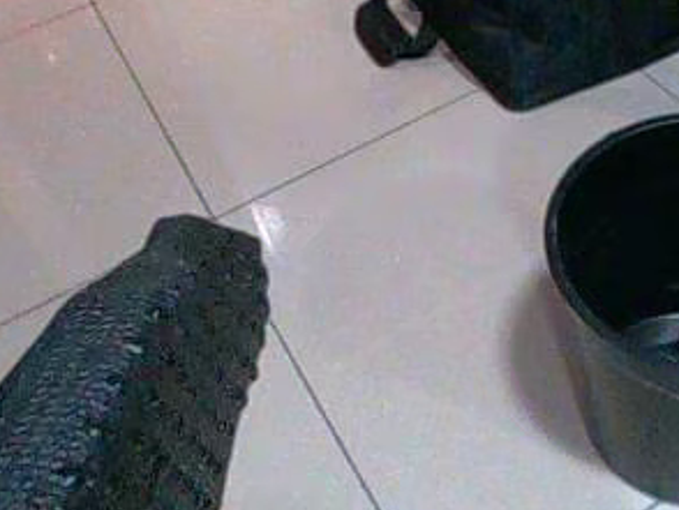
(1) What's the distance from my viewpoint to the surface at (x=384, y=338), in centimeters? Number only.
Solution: 91.4
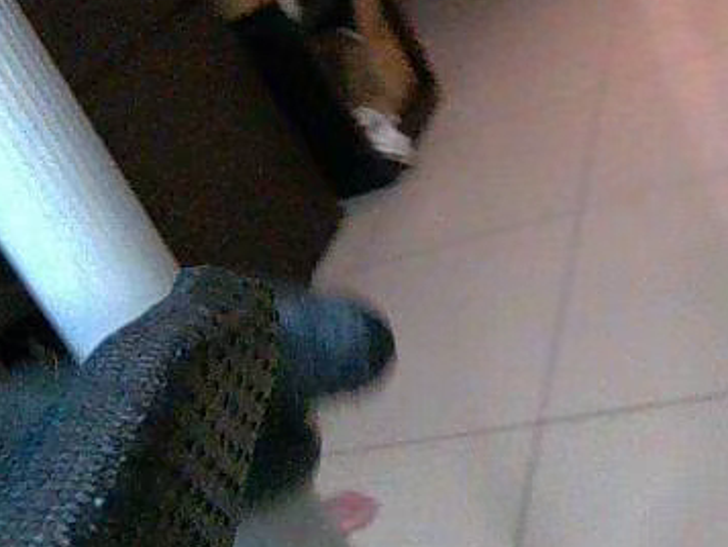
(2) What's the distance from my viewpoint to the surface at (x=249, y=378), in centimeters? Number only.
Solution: 9.4
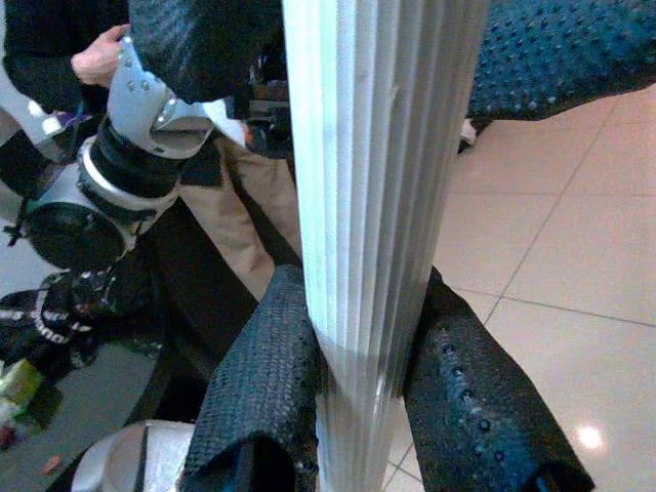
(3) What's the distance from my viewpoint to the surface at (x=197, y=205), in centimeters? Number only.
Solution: 99.9
